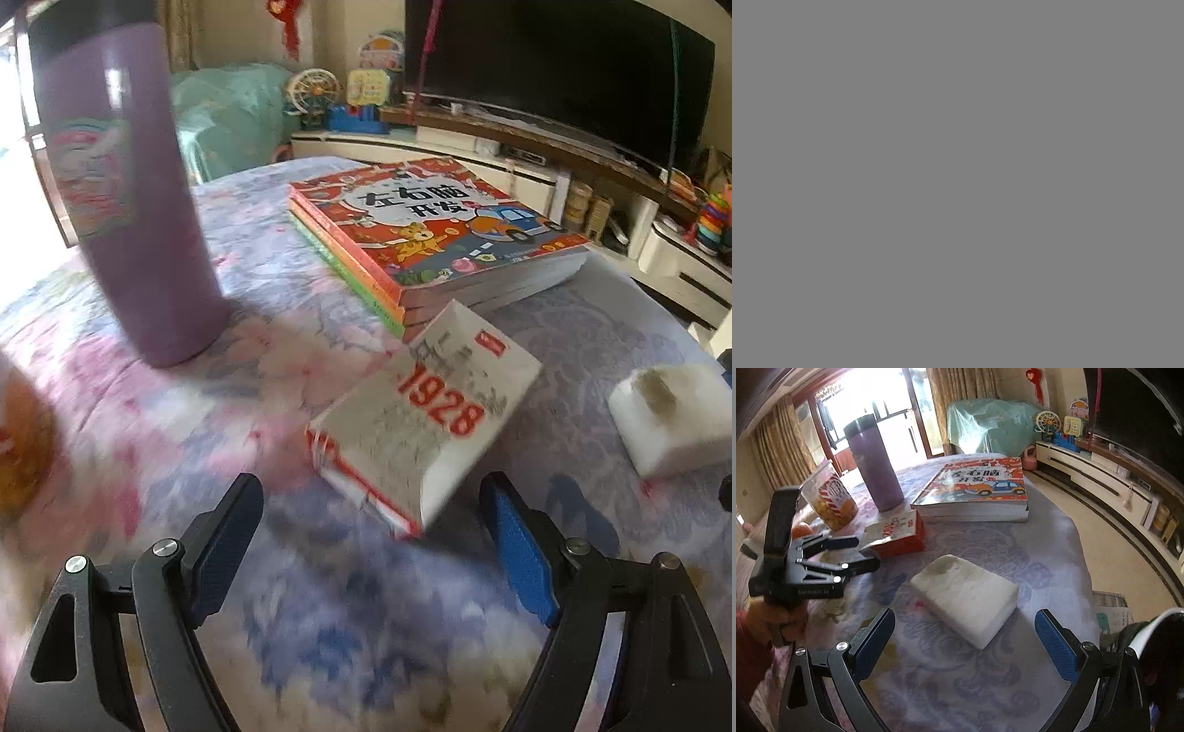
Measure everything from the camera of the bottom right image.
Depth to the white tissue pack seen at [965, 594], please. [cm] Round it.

12 cm

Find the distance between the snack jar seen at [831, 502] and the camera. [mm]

266 mm

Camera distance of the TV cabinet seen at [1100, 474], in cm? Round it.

78 cm

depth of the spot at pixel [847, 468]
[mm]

2419 mm

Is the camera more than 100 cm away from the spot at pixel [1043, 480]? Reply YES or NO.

YES

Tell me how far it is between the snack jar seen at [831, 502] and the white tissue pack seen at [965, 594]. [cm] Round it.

35 cm

